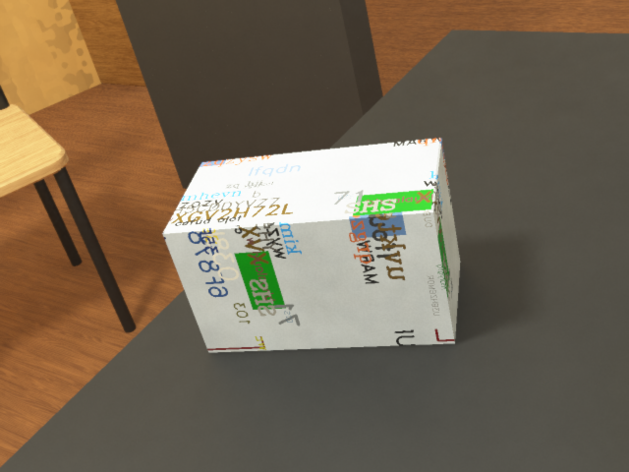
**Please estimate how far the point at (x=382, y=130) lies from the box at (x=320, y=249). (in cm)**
22.7 centimeters

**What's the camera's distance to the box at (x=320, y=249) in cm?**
36.8 centimeters

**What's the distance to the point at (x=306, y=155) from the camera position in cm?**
40.8 centimeters

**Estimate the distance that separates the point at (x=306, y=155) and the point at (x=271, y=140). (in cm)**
168.6 centimeters

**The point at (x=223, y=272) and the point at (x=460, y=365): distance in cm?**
11.6 centimeters

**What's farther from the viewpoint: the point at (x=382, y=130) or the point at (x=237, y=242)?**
the point at (x=382, y=130)

